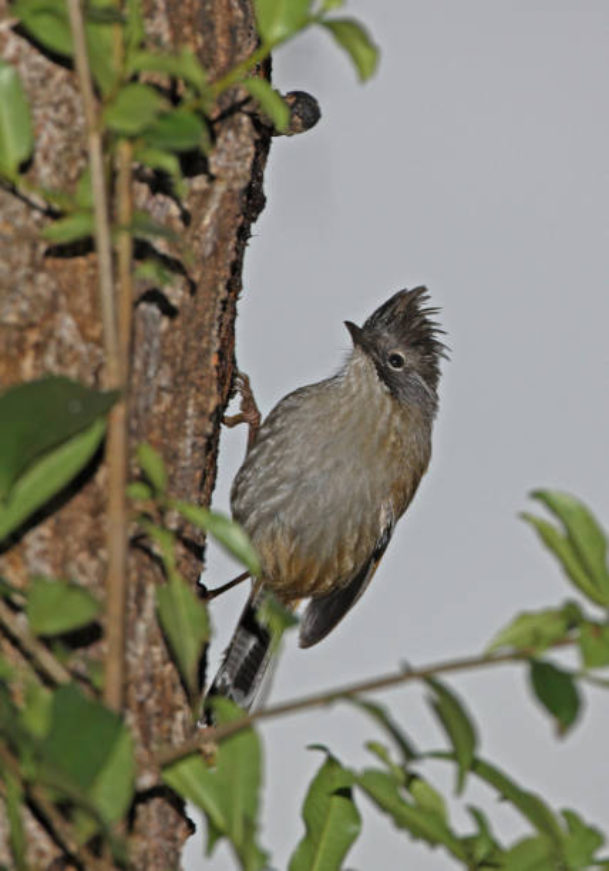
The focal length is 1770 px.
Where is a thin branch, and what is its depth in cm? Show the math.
Position in the image: (121, 443)
Edges: (117, 708), (125, 144)
Size in pixels = sqrt((125 - 117)^2 + (708 - 144)^2) = 564 px
Real size: about 15.8 cm
Depth = focal length * real size / size in pixels = 1770 * 15.8 / 564 = 49.6 cm
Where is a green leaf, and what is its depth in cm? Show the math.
Position in the image: (226, 789)
Edges: (215, 699), (245, 870)
Size in pixels = sqrt((245 - 215)^2 + (870 - 699)^2) = 174 px
Real size: about 4.8 cm
Depth = focal length * real size / size in pixels = 1770 * 4.8 / 174 = 48.8 cm
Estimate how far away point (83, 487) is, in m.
0.562
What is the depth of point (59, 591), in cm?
47.6
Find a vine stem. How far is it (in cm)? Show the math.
Position in the image: (336, 698)
Edges: (157, 755), (569, 638)
Size in pixels = sqrt((569 - 157)^2 + (755 - 638)^2) = 428 px
Real size: about 11.8 cm
Depth = focal length * real size / size in pixels = 1770 * 11.8 / 428 = 48.8 cm
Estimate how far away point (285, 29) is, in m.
0.496
